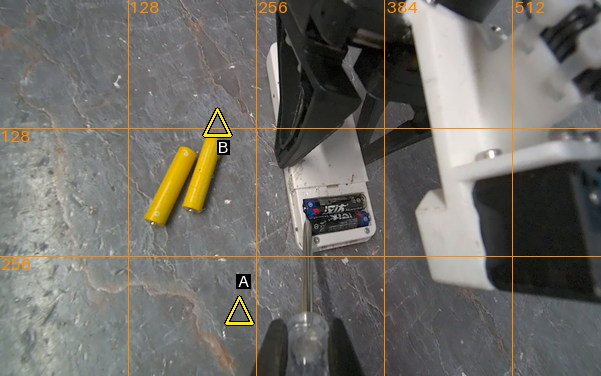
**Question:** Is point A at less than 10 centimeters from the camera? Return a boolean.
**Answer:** False

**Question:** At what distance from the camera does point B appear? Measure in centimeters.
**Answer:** 18.0

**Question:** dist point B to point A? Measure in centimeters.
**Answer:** 10.9

